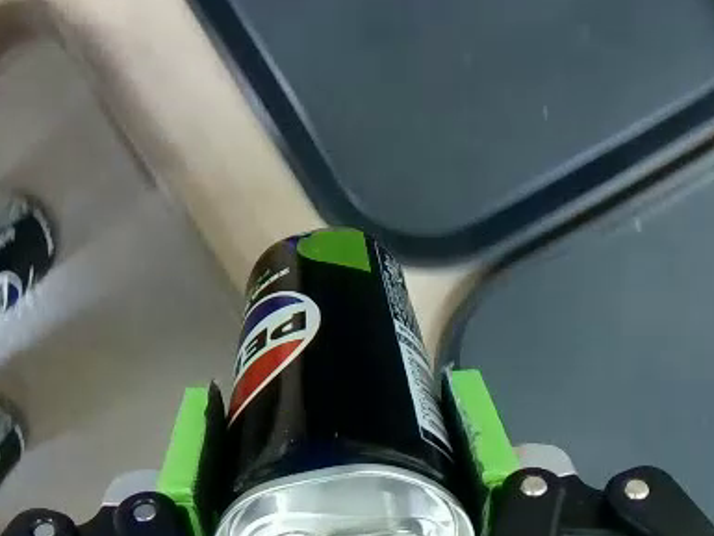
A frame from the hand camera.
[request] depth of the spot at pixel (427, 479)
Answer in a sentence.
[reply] I'd estimate 10.8 cm.
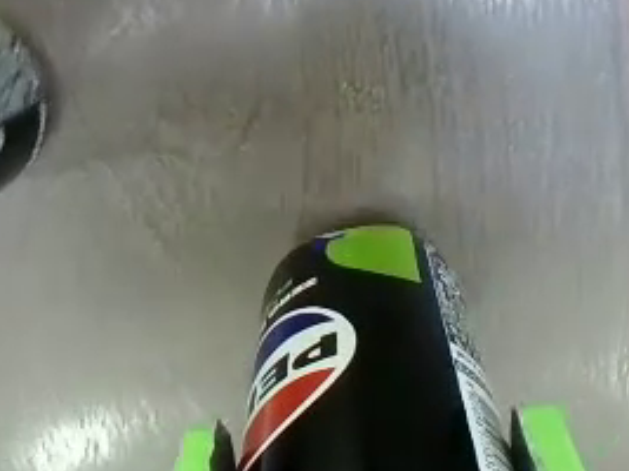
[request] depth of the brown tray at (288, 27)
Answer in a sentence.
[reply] I'd estimate 20.6 cm.
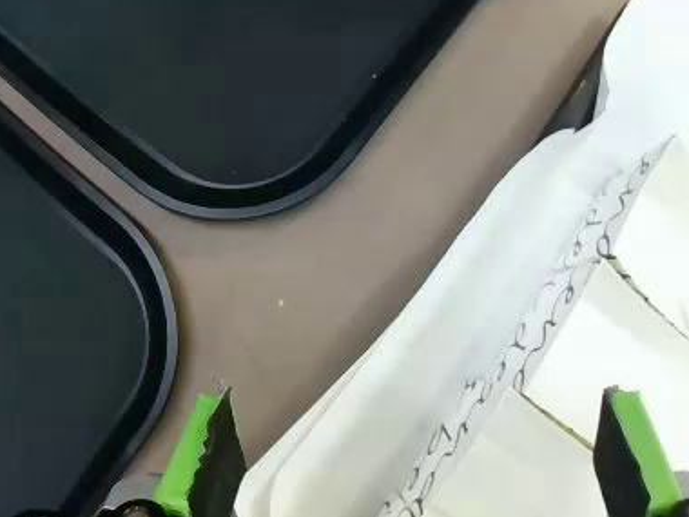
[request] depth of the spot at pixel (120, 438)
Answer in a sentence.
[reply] I'd estimate 23.7 cm.
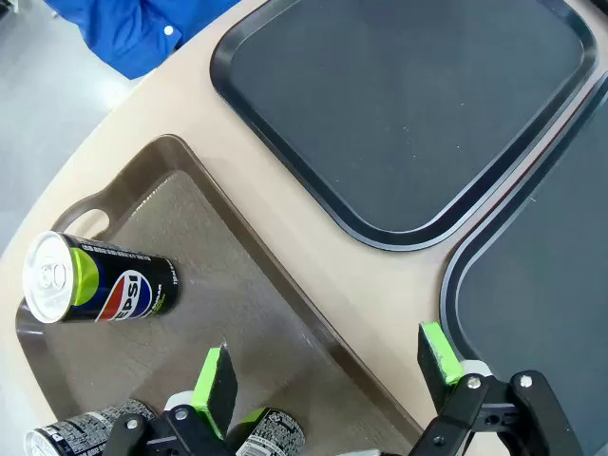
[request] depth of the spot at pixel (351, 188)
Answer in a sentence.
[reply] I'd estimate 24.7 cm.
